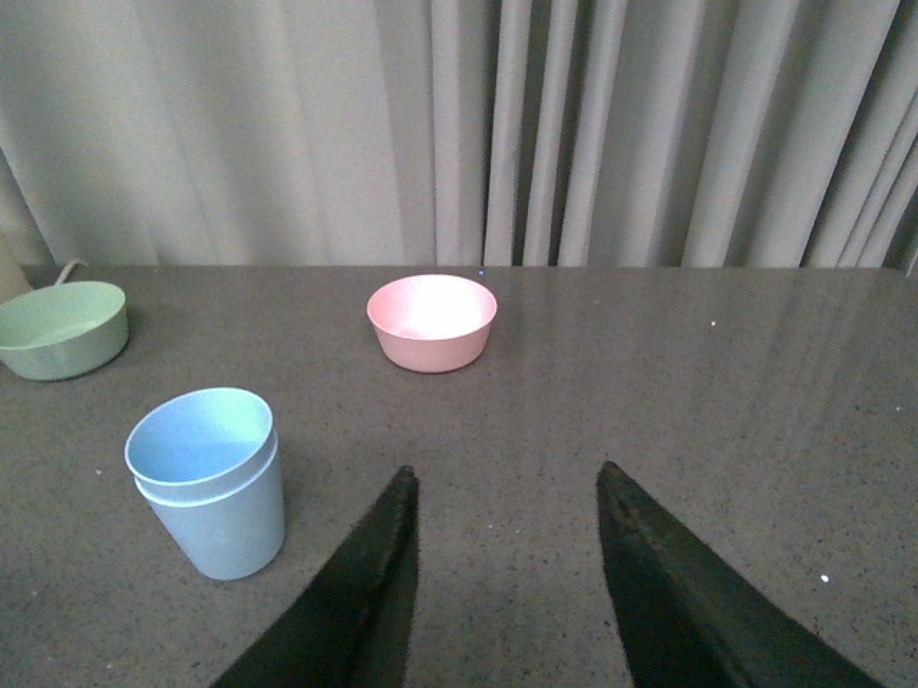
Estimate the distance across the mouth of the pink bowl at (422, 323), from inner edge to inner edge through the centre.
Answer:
12 centimeters
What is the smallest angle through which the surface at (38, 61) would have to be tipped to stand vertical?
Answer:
5 degrees
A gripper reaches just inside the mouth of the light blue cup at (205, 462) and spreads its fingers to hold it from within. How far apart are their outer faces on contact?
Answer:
7 centimeters
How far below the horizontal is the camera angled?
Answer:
32 degrees
